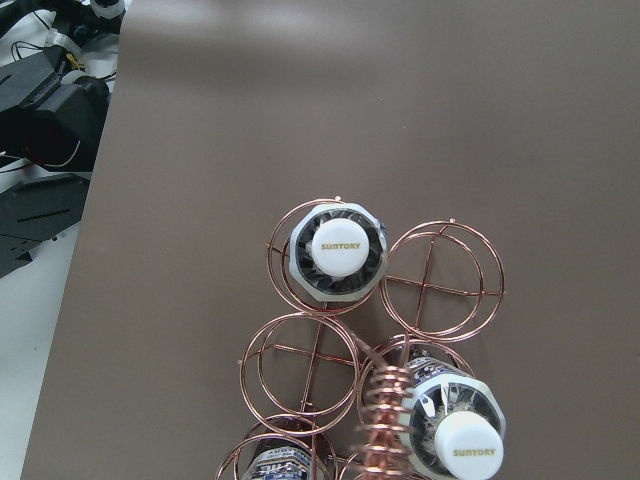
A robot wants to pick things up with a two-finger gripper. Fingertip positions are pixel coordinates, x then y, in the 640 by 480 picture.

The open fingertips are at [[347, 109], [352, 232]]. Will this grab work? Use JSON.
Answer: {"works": false, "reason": "blocked"}

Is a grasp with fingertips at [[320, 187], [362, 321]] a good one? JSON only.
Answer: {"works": true}

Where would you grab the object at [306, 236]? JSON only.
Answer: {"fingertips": [[280, 287], [399, 220]]}

